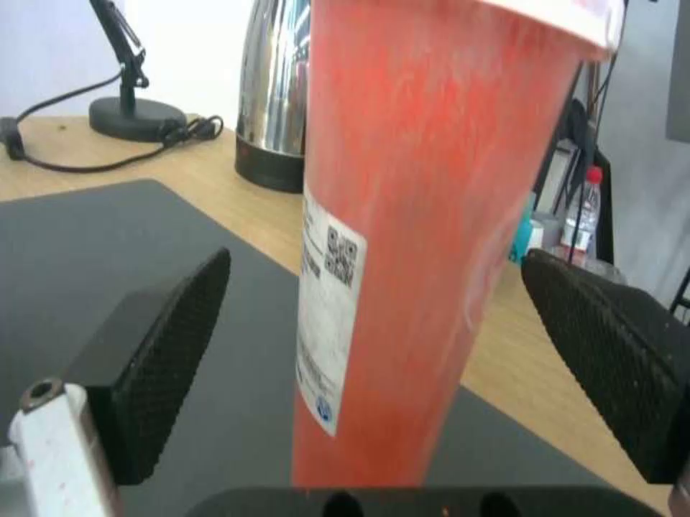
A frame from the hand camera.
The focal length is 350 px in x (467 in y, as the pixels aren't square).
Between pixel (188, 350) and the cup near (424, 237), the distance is 6.8 centimeters.
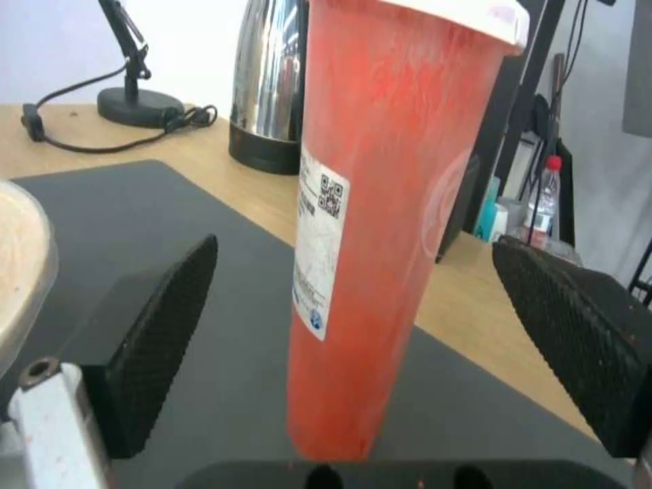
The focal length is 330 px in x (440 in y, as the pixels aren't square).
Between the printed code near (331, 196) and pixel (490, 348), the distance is 24.5 centimeters.
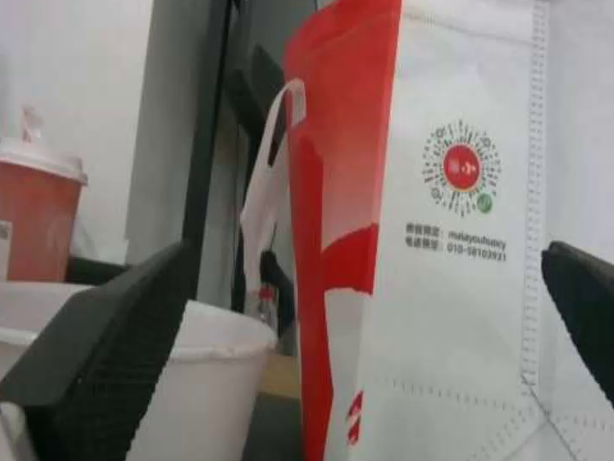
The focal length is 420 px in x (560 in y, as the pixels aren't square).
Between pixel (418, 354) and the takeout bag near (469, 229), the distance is 7.2 centimeters.
